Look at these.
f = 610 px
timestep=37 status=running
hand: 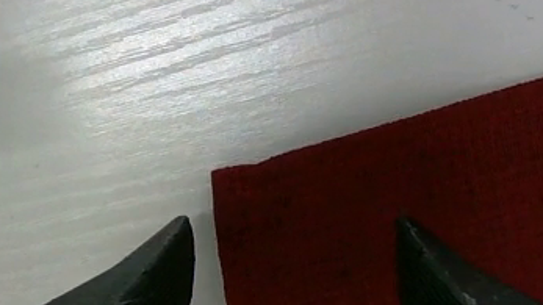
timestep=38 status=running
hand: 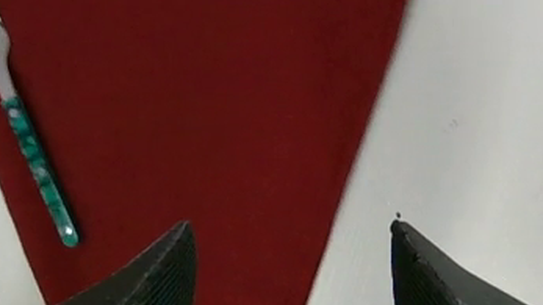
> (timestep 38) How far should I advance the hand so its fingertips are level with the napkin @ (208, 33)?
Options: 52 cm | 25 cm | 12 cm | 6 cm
25 cm
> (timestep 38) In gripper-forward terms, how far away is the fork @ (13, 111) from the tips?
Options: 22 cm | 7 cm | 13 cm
22 cm
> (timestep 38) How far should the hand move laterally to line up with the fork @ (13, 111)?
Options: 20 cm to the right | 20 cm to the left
20 cm to the left
